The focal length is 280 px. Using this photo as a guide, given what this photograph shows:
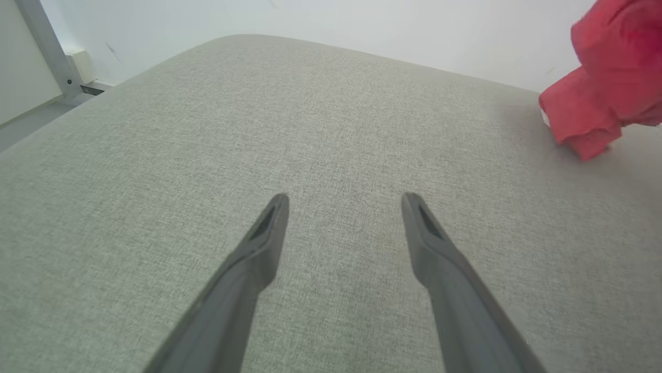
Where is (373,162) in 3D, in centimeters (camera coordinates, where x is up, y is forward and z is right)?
(1.9, 21.9, 3.3)

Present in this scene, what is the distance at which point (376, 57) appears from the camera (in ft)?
1.32

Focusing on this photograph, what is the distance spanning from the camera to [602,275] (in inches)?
6.49

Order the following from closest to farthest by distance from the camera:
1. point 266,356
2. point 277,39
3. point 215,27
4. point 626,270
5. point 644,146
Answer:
point 266,356
point 626,270
point 644,146
point 277,39
point 215,27

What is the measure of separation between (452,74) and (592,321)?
334 mm

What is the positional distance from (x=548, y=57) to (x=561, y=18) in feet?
0.22

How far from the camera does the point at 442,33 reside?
53.9 centimetres

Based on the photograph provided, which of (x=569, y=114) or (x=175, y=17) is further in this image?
(x=175, y=17)

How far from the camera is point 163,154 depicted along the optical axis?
0.21m

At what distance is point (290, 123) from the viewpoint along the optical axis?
0.809ft

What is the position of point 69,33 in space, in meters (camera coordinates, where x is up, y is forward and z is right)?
(0.410, 0.750, -0.701)

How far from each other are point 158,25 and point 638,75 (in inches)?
33.68

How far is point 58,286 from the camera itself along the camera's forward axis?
0.487ft

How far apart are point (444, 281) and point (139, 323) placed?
151 millimetres

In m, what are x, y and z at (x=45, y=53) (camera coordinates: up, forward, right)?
(0.321, 0.670, -0.688)

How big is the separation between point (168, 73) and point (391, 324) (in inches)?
13.48

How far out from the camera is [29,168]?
0.20 metres

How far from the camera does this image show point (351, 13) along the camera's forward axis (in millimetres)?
562

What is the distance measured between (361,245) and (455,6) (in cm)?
54.3

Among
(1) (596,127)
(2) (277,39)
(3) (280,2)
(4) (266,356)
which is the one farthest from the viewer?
(3) (280,2)

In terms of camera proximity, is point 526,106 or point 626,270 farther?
point 526,106

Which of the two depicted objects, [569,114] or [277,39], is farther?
[277,39]

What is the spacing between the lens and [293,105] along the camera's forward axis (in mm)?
270
